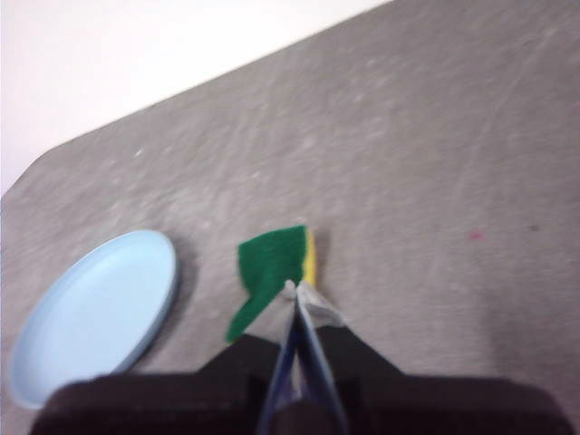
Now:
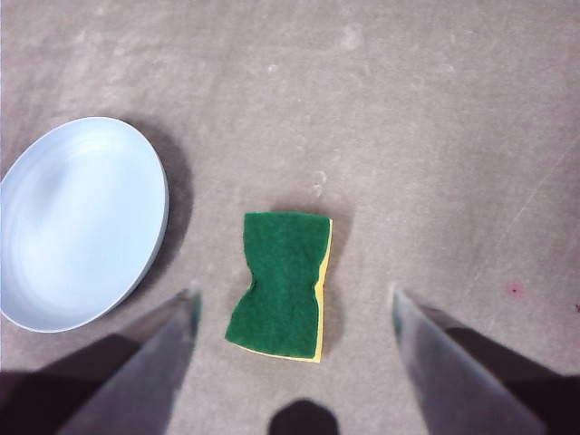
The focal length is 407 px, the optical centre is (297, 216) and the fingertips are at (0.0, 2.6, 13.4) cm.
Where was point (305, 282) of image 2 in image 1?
[292, 274]
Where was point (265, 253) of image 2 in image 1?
[254, 262]
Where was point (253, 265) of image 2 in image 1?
[245, 273]
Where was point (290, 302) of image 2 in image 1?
[279, 291]
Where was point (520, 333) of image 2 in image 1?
[492, 263]
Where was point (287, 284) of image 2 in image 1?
[276, 277]
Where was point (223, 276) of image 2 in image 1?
[224, 316]
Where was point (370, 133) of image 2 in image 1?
[332, 184]
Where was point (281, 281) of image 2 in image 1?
[269, 276]
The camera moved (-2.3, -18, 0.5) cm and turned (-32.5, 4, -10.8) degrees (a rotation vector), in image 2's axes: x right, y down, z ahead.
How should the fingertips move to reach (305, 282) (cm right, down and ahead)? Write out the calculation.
Same point in image 1: (292, 274)
Lens distortion: small
Without the rotation = (292, 274) rotated by (32.5, -4, 10.8) degrees = (273, 27)
Disparity in y = 27 - 282 = -255 px
Pixels from centre = 27 - 216 = -189 px
Depth = (focal length * move down - pixels from centre * move ahead) / disparity = (407 * (-18) - (-189) * 0.5) / (-255) = (-7326 - (-94.5)) / (-255) = -7231.5 / (-255) = 28.4 cm
Right of the camera = (x - centre x) * depth / focal length = (305 - 297) * 28.4 / 407 = 0.6 cm
Down from the camera = (y - centre y) * depth / focal length = (282 - 216) * 28.4 / 407 = 4.6 cm
From the fingertips = (right, down, depth) - fingertips = (0.6, 4.6, 28.4) - (0.0, 2.6, 13.4) = (0.6, 2.0, 15.0) cm
Between the fingers? no
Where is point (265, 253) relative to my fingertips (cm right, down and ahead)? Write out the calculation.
Same point in image 1: (254, 262)
Lens distortion: small
Without the rotation = (254, 262) rotated by (32.5, -4, 10.8) degrees = (233, 4)
Disparity in y = 4 - 253 = -249 px
Pixels from centre = 4 - 216 = -212 px
Depth = (focal length * move down - pixels from centre * move ahead) / disparity = (407 * (-18) - (-212) * 0.5) / (-249) = (-7326 - (-106)) / (-249) = -7220 / (-249) = 29.0 cm
Right of the camera = (x - centre x) * depth / focal length = (265 - 297) * 29.0 / 407 = -2.3 cm
Down from the camera = (y - centre y) * depth / focal length = (253 - 216) * 29.0 / 407 = 2.6 cm
From the fingertips = (right, down, depth) - fingertips = (-2.3, 2.6, 29.0) - (0.0, 2.6, 13.4) = (-2.3, 0.0, 15.6) cm
Between the fingers? no
